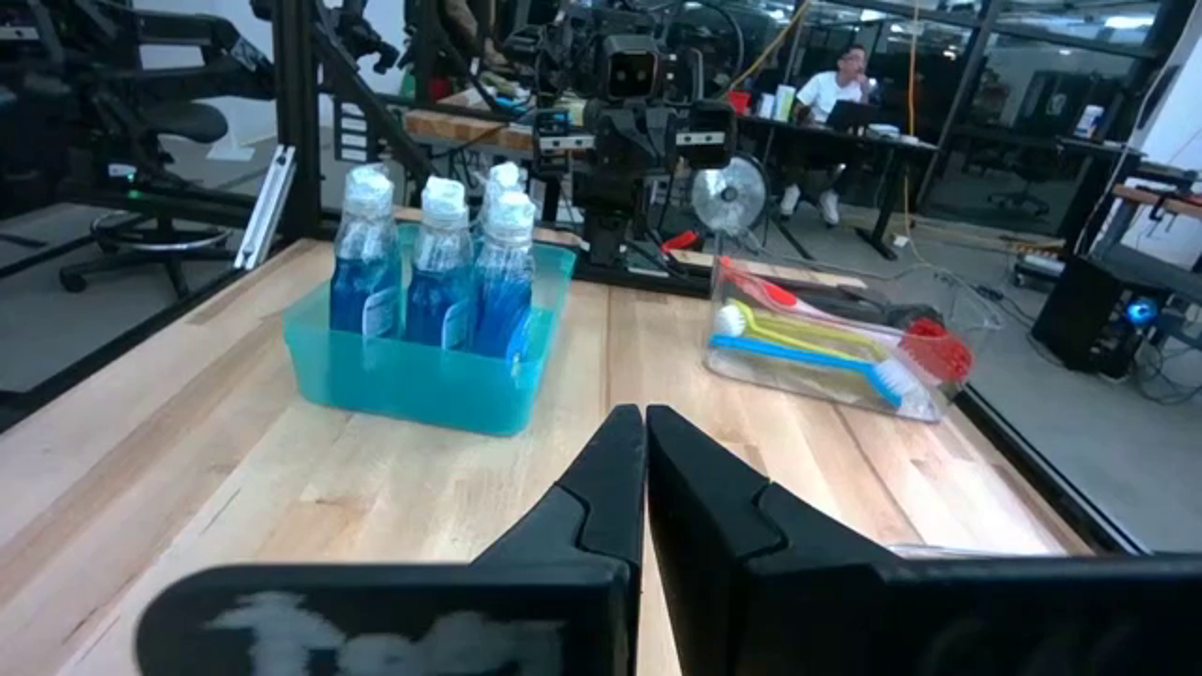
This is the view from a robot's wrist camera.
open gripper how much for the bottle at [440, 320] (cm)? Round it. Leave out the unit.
4
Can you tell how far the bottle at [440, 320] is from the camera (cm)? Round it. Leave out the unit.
41
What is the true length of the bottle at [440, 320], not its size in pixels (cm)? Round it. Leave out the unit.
11
